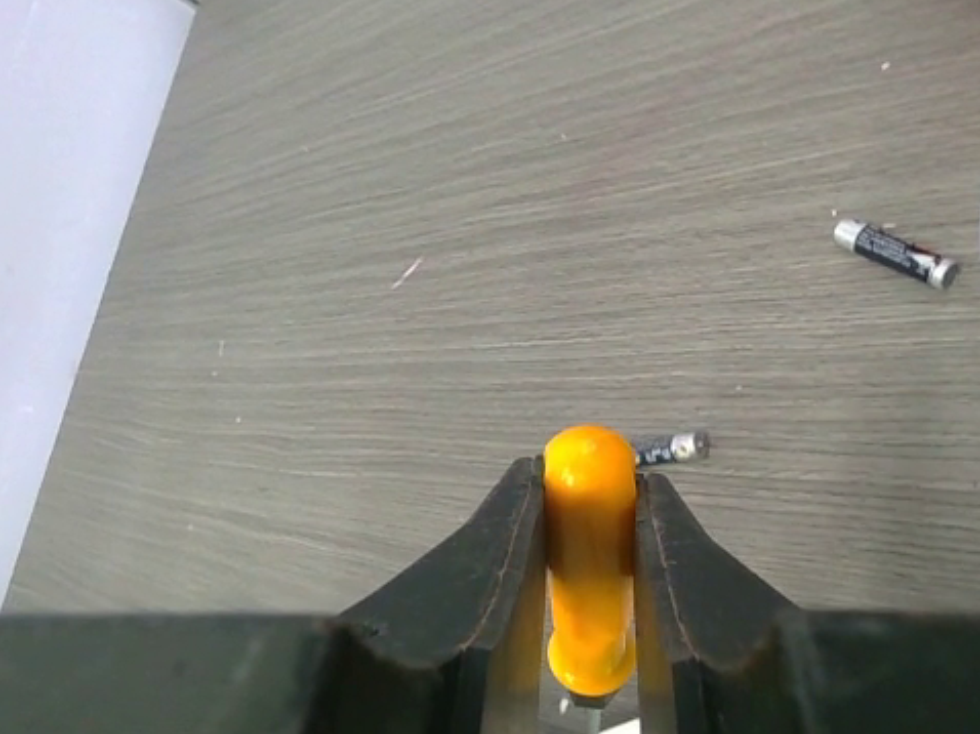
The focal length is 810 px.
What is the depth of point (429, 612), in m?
0.08
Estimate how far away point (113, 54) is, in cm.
74.2
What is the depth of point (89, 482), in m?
0.60
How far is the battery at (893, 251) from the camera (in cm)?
27.0
